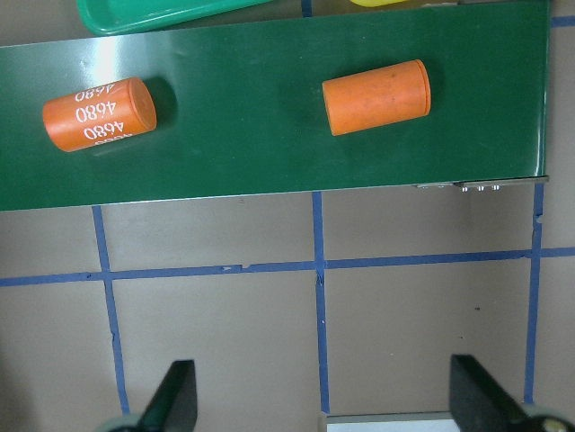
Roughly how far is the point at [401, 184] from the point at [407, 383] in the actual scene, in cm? Looks like 25.9 centimetres.
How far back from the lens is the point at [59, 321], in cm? It's 49.8 centimetres away.
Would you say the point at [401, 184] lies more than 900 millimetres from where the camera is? No.
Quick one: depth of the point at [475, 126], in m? Close to 0.371 metres.
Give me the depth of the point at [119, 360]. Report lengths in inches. Looks like 19.9 inches.
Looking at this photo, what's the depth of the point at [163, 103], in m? It's 0.378 metres away.
